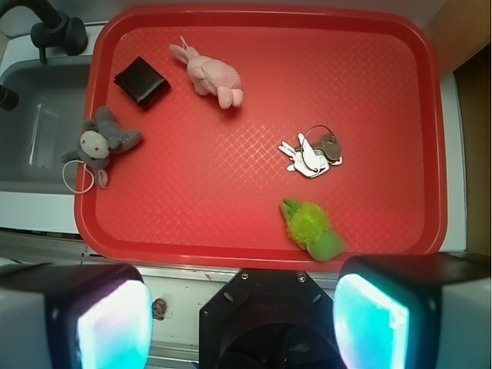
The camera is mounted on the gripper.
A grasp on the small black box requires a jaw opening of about 5.5 cm.
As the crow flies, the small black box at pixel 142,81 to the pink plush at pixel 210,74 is 8.4 cm.
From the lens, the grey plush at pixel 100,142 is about 27.1 cm away.
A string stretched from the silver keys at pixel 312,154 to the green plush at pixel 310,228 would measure 8.8 cm.
